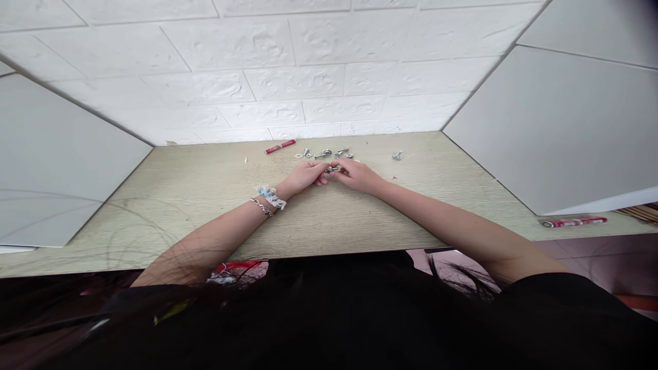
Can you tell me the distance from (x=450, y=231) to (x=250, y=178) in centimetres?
40.1

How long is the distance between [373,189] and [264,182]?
241 mm

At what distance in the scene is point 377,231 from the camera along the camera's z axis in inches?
11.32

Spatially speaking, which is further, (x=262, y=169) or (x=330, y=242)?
(x=262, y=169)

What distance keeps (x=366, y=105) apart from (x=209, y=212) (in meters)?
0.48

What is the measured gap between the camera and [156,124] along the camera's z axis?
42.9 cm

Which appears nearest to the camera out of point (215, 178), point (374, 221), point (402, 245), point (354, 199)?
point (402, 245)

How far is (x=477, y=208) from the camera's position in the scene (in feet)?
1.04

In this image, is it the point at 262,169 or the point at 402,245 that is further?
the point at 262,169

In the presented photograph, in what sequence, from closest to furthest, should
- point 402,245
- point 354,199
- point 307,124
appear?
point 402,245 → point 354,199 → point 307,124

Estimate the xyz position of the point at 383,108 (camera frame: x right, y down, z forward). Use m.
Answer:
(0.156, -0.261, 0.418)

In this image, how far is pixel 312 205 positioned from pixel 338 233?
87mm

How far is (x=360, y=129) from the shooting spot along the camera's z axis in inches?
18.67

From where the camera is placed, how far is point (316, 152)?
44.0 cm

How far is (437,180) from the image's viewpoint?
0.37 metres

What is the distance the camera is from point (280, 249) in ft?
0.89

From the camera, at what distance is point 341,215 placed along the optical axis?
0.31 m

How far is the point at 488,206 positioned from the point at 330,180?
0.32 metres

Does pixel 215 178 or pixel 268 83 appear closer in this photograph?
pixel 268 83

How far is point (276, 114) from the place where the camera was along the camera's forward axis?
0.41 metres

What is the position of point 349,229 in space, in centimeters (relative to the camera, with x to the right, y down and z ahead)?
(4.8, 10.3, 29.3)

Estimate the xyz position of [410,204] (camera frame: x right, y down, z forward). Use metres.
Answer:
(0.150, 0.042, 0.278)

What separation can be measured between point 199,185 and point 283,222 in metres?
0.24
